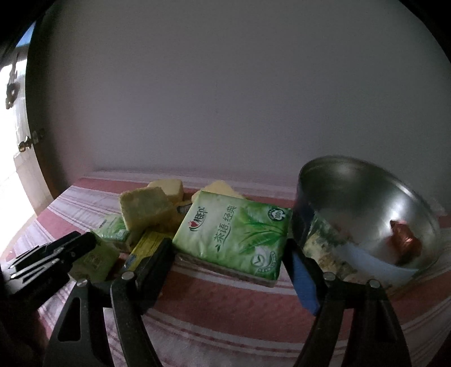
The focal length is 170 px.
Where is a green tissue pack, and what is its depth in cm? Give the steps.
Pixel: (230, 236)
Endpoints: (222, 273), (239, 198)
Size in pixels = √((239 - 222)² + (273 - 198)²) = 77 px
Real size ≈ 5.2 cm
Distance from the camera = focal length · real size / size in pixels = 170 · 5.2 / 77 = 11.5 cm
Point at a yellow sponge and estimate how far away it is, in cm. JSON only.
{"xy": [146, 207], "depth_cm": 21.4}
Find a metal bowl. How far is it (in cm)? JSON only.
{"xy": [356, 195], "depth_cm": 25.8}
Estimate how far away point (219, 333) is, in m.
0.12
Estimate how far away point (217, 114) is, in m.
0.32
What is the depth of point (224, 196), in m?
0.12
